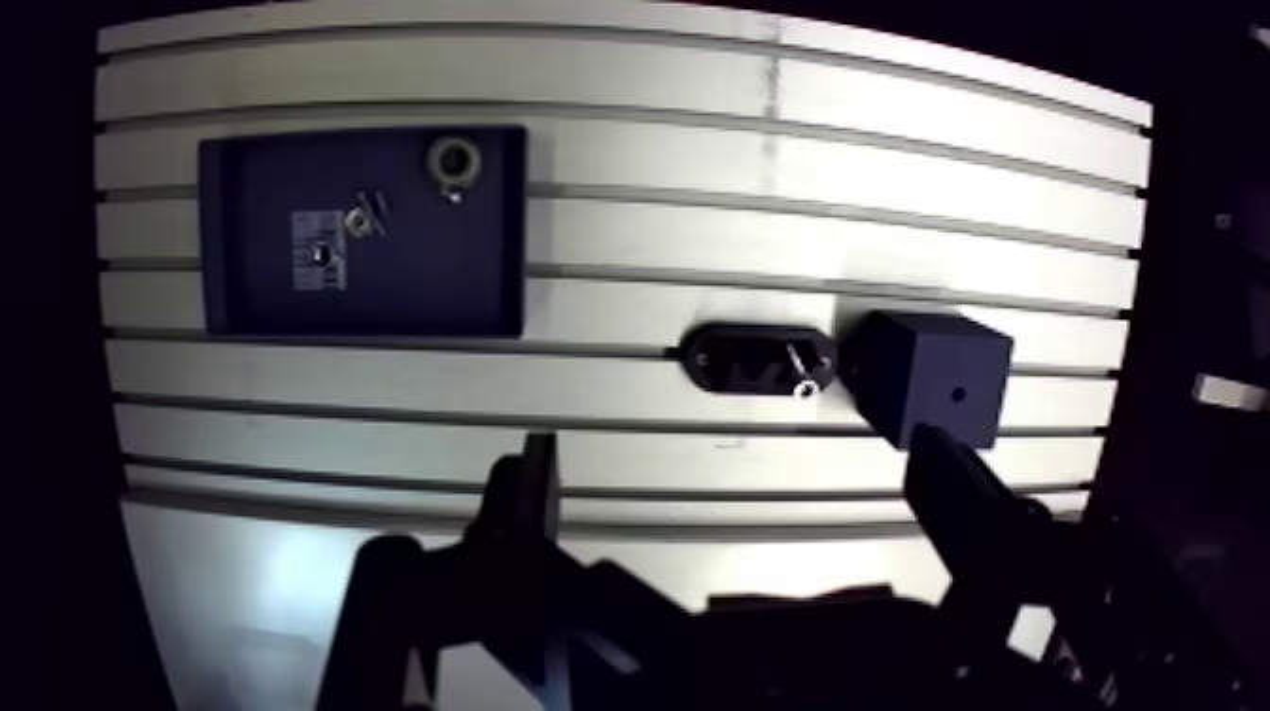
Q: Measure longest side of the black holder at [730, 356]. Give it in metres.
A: It's about 0.107m long.
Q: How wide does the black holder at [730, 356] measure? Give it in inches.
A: Around 1.8in, I'd say.
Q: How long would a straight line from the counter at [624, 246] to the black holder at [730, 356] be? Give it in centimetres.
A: They're about 9.5cm apart.
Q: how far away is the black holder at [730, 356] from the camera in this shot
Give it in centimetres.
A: 45.3cm from the camera.
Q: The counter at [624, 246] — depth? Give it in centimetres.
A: About 44.8cm.
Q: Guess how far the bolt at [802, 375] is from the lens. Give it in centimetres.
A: Roughly 45.1cm from the viewpoint.
